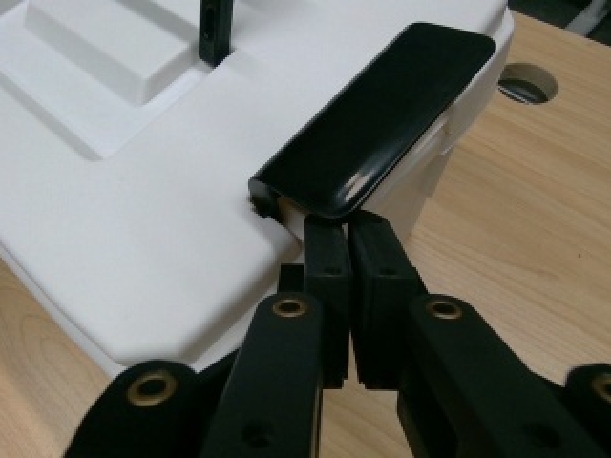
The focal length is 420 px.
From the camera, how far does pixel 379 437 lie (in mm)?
213

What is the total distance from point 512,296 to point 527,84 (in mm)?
202

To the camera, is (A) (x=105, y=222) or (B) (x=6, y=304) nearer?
(A) (x=105, y=222)

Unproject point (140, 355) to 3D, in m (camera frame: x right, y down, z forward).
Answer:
(-0.034, 0.026, 0.085)

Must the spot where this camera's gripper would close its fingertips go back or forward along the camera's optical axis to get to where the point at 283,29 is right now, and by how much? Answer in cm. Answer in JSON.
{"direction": "forward", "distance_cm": 3.2}

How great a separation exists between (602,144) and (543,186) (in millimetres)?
64

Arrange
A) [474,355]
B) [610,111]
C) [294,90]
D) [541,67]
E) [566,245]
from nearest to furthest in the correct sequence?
1. [474,355]
2. [294,90]
3. [566,245]
4. [610,111]
5. [541,67]

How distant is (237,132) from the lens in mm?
111

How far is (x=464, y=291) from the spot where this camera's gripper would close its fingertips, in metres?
0.165

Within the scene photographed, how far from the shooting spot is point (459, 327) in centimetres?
6.7

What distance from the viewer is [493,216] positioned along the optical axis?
27.4 centimetres

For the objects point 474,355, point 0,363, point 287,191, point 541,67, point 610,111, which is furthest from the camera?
point 541,67

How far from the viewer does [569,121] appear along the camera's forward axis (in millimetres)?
312

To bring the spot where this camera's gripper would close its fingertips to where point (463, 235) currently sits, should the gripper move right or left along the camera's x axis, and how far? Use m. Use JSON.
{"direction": "right", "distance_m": 0.092}

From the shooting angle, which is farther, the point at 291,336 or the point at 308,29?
the point at 308,29

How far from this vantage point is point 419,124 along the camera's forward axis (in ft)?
0.314

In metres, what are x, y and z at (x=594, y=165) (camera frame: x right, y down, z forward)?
(0.205, -0.045, 0.290)

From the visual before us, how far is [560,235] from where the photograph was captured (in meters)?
0.265

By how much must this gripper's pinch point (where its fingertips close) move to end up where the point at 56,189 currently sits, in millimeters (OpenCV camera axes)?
(-83, -18, 10)

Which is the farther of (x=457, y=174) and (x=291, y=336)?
(x=457, y=174)

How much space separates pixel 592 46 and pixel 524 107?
0.105 meters

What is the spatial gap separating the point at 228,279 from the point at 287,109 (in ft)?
0.178

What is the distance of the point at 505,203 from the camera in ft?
0.914

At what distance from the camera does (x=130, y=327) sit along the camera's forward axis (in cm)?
8.7

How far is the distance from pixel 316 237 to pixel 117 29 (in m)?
0.121

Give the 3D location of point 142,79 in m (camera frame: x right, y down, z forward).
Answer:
(-0.055, -0.050, 0.139)

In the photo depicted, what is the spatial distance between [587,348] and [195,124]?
24.0 centimetres
